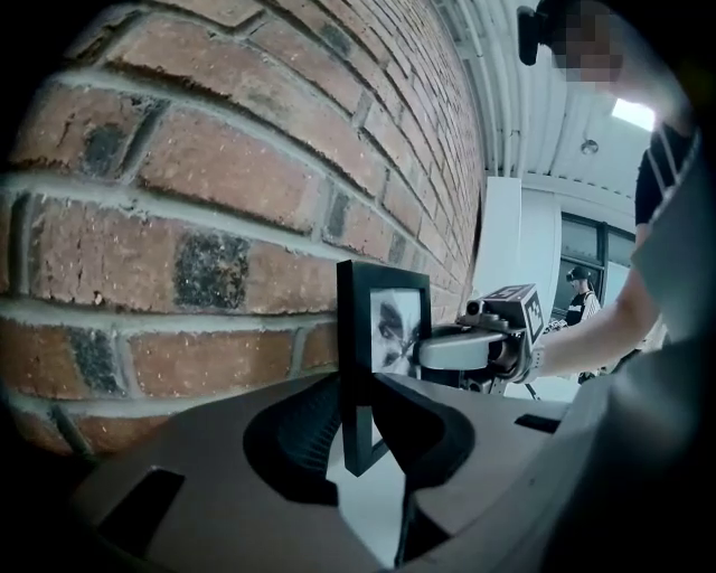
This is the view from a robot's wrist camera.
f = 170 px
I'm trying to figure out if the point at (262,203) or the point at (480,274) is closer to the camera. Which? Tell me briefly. The point at (262,203) is nearer.
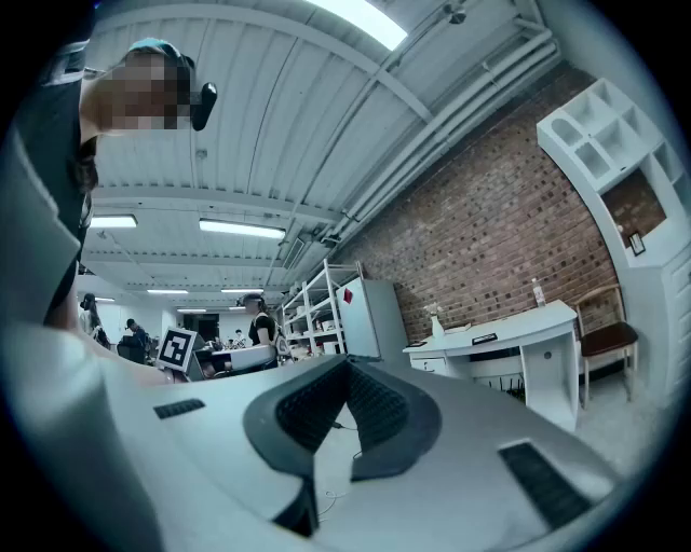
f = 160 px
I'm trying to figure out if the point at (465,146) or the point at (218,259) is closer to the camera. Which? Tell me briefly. The point at (465,146) is nearer.
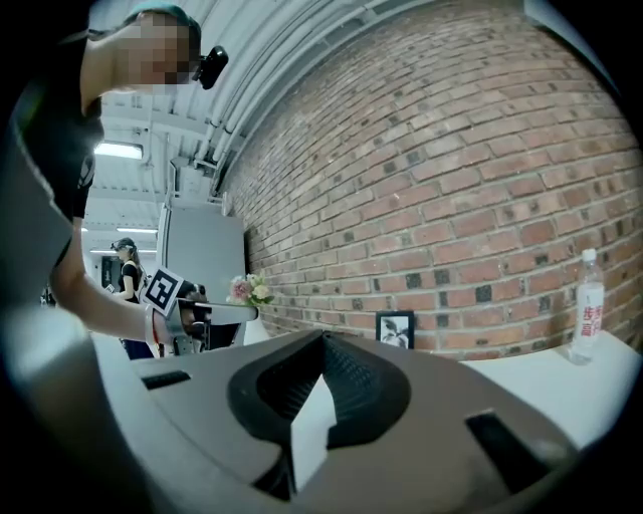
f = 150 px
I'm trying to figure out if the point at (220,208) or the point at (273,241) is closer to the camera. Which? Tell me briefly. The point at (273,241) is nearer.
